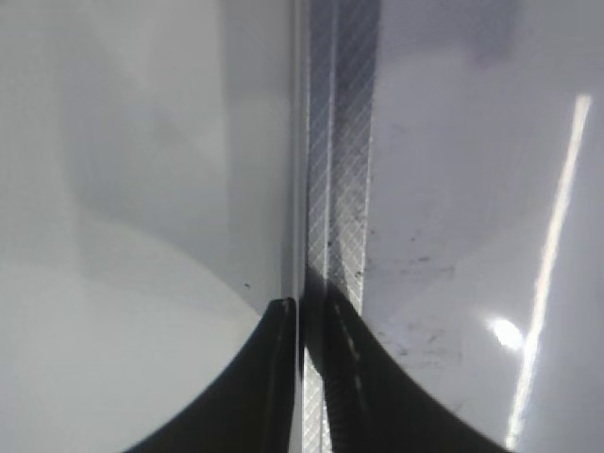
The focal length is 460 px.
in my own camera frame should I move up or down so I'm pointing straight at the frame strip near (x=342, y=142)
Up.
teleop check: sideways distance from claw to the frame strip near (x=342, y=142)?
Right by 0.7 cm.
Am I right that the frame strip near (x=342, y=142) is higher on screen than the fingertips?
Yes.
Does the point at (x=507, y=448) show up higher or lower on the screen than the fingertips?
Lower.
